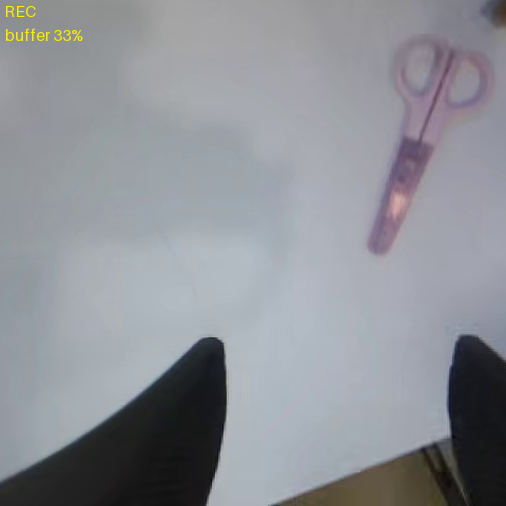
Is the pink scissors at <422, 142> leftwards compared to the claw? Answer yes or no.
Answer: No.
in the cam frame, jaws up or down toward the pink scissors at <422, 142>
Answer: Up.
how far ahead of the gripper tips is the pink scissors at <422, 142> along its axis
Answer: Roughly 18.6 centimetres.
